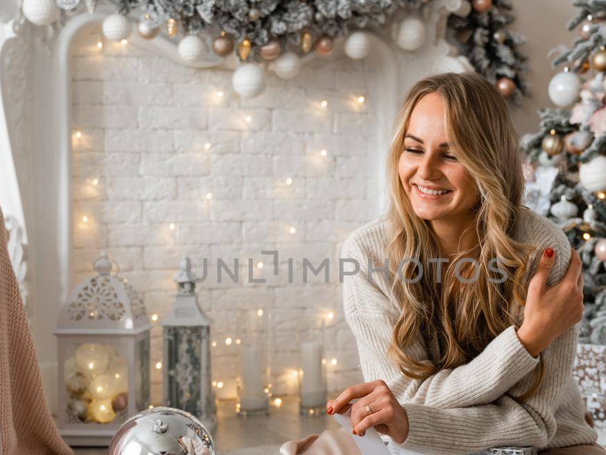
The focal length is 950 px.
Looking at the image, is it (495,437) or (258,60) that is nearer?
(495,437)

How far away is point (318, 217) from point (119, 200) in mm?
770

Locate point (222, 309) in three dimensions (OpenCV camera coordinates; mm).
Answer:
(-311, 319, 3665)

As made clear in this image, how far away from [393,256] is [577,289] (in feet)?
1.19

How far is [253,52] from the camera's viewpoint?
345 cm

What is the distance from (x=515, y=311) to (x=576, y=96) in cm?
172

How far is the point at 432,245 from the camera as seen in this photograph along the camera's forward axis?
1.87 metres

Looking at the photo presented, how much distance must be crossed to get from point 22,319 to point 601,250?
1.75 metres

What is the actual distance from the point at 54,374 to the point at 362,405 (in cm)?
206

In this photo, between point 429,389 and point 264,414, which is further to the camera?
point 264,414

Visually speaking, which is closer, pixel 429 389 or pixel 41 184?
pixel 429 389

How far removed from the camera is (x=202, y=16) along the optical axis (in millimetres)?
3246

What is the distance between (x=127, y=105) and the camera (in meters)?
3.54

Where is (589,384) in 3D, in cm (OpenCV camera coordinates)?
(89, 49, 290)

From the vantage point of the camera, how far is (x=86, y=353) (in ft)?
9.74

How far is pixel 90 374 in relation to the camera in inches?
117

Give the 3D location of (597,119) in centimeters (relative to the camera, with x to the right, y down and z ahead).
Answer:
(97, -35, 310)

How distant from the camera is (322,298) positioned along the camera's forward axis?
149 inches

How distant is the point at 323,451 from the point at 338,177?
1879 mm

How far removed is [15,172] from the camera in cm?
321

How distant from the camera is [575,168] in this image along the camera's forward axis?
3.41 m
